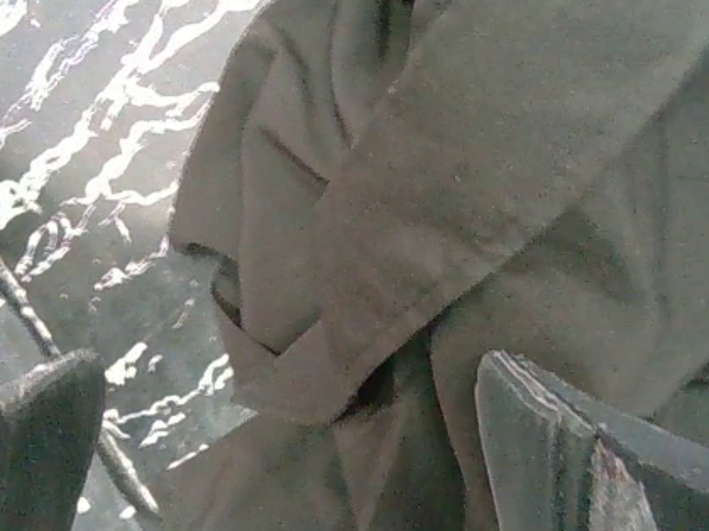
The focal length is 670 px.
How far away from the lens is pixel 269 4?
36.6 centimetres

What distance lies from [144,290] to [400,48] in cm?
18.5

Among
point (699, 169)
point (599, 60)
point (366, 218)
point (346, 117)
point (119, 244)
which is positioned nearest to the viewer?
point (599, 60)

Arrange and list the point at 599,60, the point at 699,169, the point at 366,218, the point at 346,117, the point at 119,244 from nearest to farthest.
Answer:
the point at 599,60 → the point at 366,218 → the point at 699,169 → the point at 346,117 → the point at 119,244

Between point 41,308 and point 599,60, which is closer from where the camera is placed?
point 599,60

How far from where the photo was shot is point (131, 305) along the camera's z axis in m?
0.360

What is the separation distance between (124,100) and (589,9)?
1.066 ft

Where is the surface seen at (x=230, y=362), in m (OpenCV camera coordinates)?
(-0.063, 0.049, 0.333)

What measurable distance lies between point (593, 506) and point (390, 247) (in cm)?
7.5

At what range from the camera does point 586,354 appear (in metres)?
0.141

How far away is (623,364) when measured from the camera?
5.52 inches

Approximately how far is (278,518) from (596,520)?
254 millimetres

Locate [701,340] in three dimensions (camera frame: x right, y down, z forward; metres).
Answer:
(0.110, 0.024, 0.214)

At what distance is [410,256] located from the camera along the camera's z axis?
146 mm

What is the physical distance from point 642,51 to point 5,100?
396 millimetres

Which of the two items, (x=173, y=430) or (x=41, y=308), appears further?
(x=41, y=308)

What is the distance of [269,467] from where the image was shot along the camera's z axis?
320 mm

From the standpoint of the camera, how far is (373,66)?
33.1 cm

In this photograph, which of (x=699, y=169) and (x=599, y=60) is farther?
(x=699, y=169)

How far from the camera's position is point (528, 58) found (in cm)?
12.1

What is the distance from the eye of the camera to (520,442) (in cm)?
11.7

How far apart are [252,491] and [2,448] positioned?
9.19 inches

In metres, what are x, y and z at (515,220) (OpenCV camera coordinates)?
(0.031, -0.009, 0.130)
